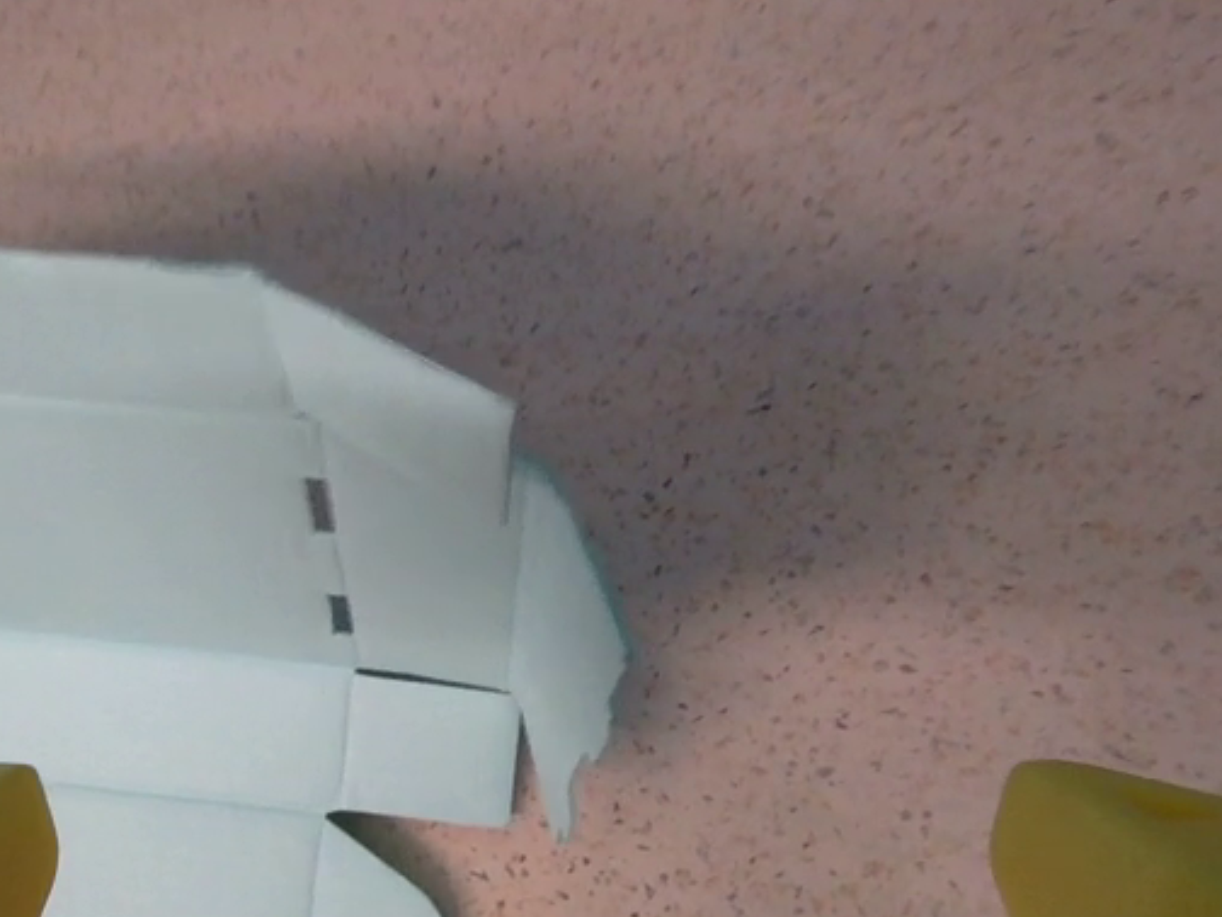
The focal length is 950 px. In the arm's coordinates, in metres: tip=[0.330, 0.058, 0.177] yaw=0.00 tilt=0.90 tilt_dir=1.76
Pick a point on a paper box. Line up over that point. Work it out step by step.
Paper box: pixel (144, 532)
Going straight down, the gripper lands at: (665, 851)
Offset right in the picture ≈ -0.104 m
Offset up in the picture ≈ 0.065 m
Picture right, in the arm's axes = (cos(yaw), sin(yaw)) = (cos(0.00), sin(0.00)) = (1.000, 0.000)
Picture up, in the arm's axes = (-sin(yaw), cos(yaw)) = (0.000, 1.000)
Move = offset right * picture right + offset up * picture up = -0.104 * (1.000, 0.000) + 0.065 * (0.000, 1.000) = (-0.104, 0.065) m
Goal = tip + move = (0.330, 0.058) + (-0.104, 0.065) = (0.226, 0.123) m
Distance to move = sqrt((-0.104)^2 + 0.065^2) = 0.123 m
Lined up before moving (within 0.02 m)? 0.123 >= 0.02, so no
